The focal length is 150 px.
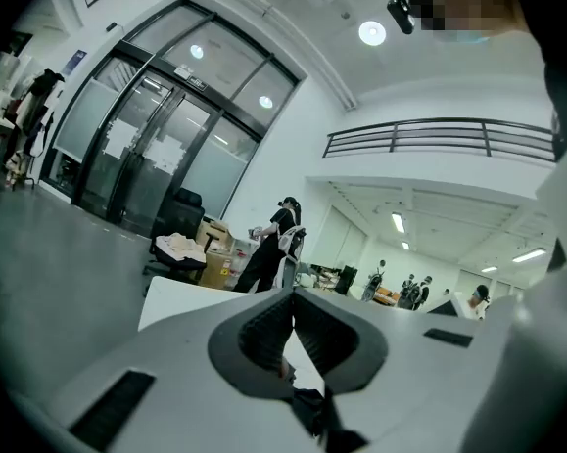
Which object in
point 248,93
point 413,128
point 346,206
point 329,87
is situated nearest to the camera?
point 413,128

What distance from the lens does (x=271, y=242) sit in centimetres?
176.7

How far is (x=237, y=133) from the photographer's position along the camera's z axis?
245.3cm

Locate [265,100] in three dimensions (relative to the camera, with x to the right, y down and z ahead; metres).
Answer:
(-0.411, -2.653, 2.511)

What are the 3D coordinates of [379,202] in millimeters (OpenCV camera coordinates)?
(2263, -563, 3062)

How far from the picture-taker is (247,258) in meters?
2.345

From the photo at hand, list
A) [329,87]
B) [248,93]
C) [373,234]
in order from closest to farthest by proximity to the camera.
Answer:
[248,93]
[329,87]
[373,234]

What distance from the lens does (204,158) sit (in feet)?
7.488

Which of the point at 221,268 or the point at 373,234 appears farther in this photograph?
the point at 373,234

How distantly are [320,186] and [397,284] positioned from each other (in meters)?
4.407

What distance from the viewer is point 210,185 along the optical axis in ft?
8.066

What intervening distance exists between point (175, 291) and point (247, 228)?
7.557ft

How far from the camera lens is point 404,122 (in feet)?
5.804

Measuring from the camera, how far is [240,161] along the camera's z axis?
103.78 inches

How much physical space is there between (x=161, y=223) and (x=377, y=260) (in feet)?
20.310

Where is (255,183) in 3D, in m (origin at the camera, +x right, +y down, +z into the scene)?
(-0.525, -0.785, 2.621)

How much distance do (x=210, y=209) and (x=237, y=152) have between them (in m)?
1.195

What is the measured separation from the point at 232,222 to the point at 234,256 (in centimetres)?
68.7

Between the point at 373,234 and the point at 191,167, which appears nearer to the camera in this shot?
the point at 191,167

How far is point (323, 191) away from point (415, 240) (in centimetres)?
350.6

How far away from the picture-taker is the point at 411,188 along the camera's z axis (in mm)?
1777

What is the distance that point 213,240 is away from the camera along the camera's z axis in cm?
205.1

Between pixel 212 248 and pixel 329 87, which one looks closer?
pixel 212 248
